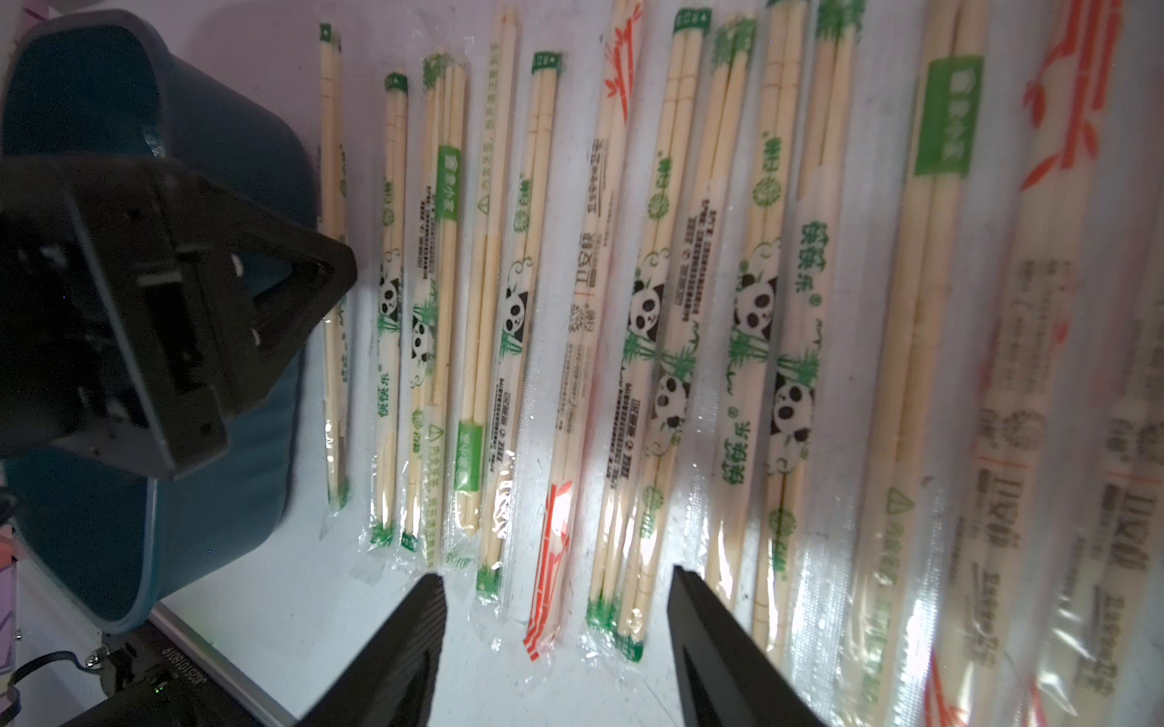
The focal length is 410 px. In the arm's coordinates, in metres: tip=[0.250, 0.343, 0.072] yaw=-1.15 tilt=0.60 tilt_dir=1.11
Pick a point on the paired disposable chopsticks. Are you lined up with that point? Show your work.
Paired disposable chopsticks: at (649, 302)
Going straight down, the gripper lands at: (631, 512)
Offset right in the picture ≈ 0.007 m
Offset up in the picture ≈ 0.070 m
Picture right, in the arm's axes = (cos(yaw), sin(yaw)) = (cos(-1.15), sin(-1.15)) = (0.408, -0.913)
Picture up, in the arm's axes = (-sin(yaw), cos(yaw)) = (0.913, 0.408)
Move = offset right × picture right + offset up × picture up = 0.007 × (0.408, -0.913) + 0.070 × (0.913, 0.408) = (0.067, 0.022) m
Goal = tip + move = (0.250, 0.343) + (0.067, 0.022) = (0.317, 0.365) m
Distance to move = √(0.067² + 0.022²) = 0.071 m
Lined up (within 0.02 m)? 0.071 ≥ 0.02, so no
